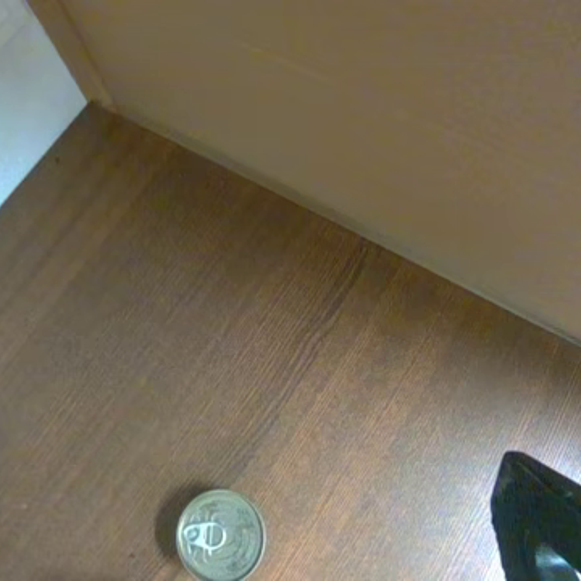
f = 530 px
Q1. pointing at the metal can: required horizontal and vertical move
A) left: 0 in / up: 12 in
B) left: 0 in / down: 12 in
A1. B

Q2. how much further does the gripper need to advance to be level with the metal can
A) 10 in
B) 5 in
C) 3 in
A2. A

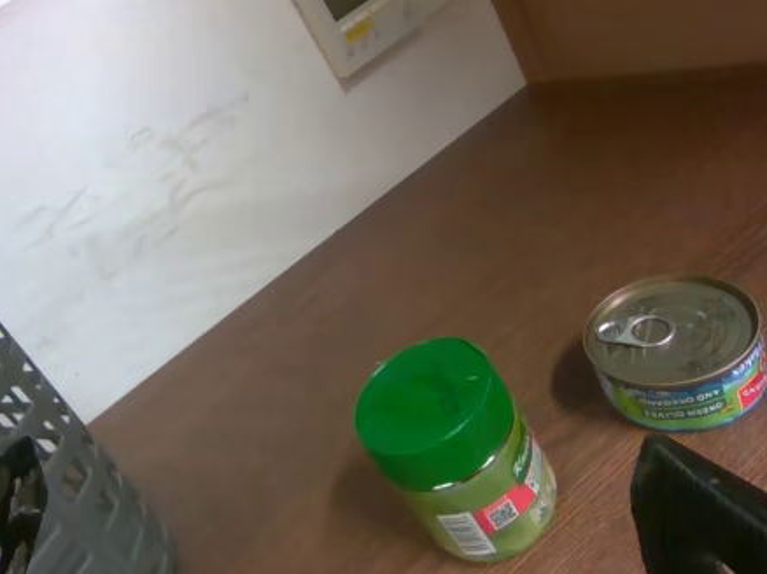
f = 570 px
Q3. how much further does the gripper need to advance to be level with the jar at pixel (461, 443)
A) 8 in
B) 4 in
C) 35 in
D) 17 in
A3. B

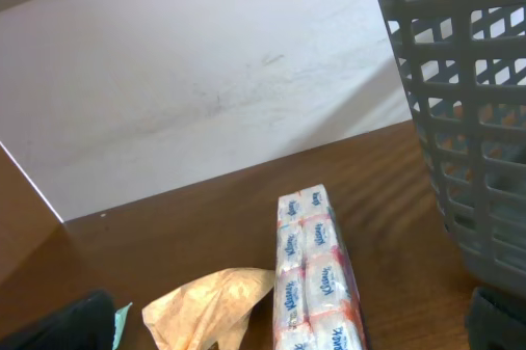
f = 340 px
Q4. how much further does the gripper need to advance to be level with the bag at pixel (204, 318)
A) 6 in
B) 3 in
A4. A

